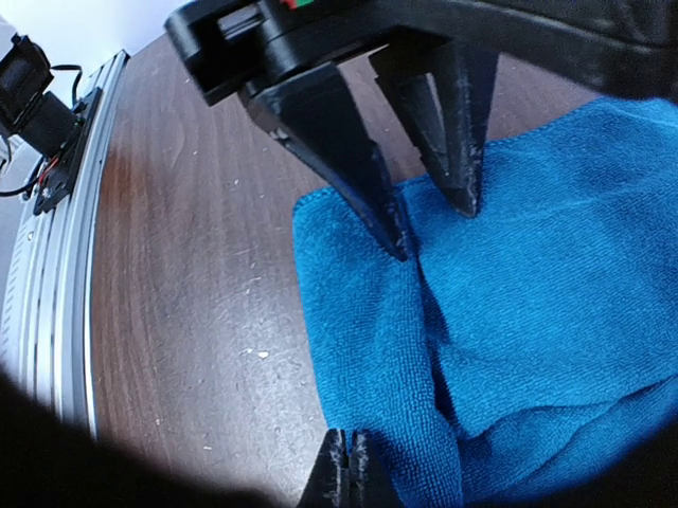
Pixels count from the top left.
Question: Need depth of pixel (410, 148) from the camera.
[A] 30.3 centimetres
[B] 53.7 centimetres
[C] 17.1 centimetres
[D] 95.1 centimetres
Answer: C

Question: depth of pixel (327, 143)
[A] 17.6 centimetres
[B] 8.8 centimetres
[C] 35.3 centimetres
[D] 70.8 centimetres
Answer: B

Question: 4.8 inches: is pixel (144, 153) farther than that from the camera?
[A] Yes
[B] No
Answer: A

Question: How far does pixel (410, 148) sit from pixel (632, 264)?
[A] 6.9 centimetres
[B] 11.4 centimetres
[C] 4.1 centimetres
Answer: B

